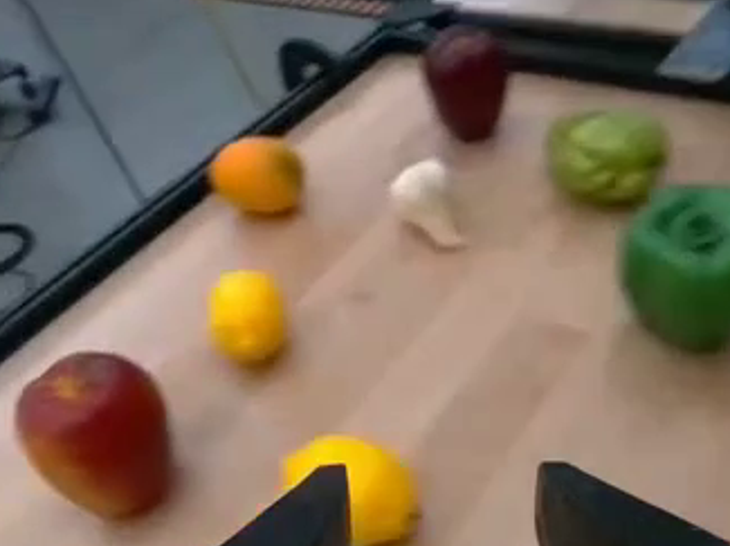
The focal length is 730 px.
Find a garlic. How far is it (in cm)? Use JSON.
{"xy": [421, 185], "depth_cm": 51.5}
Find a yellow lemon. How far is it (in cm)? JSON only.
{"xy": [380, 481], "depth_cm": 35.0}
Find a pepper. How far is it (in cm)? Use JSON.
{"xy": [695, 259], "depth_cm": 37.5}
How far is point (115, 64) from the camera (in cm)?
320.3
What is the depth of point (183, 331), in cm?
51.1
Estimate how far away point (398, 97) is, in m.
0.687
